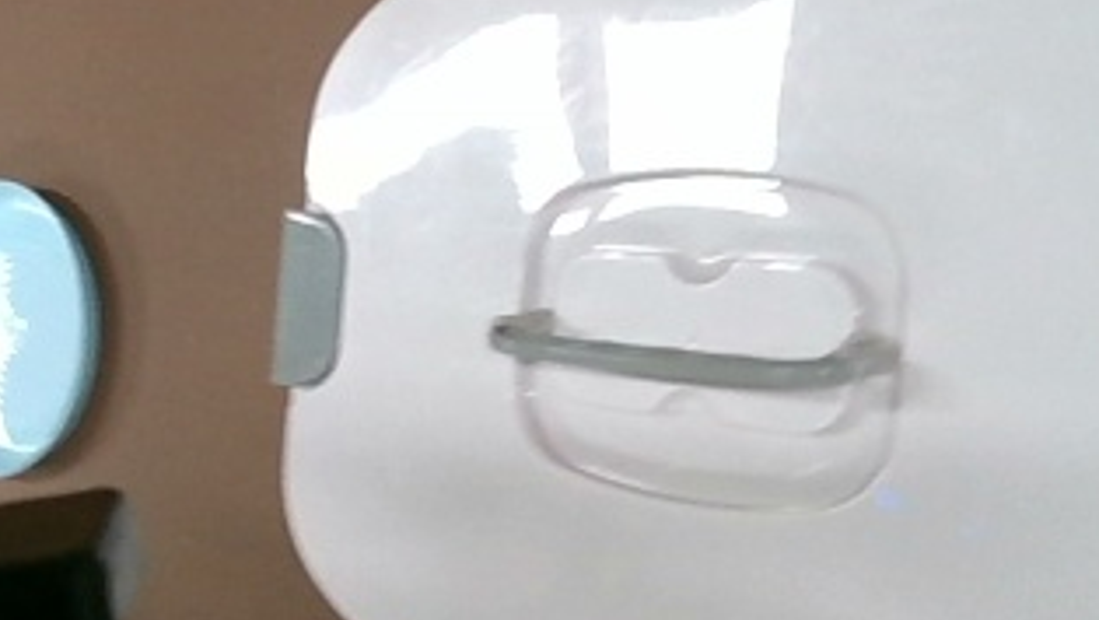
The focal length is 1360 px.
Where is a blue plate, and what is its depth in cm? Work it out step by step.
Location: (1, 327)
Endpoints: (3, 183), (3, 474)
Apparent span = 474 - 183 = 291 px
True span ~ 18.0 cm
Depth = focal length * true span / apparent span = 1360 * 18.0 / 291 = 84.1 cm
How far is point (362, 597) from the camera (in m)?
0.471
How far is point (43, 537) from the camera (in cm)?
24.3
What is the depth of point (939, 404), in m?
0.356
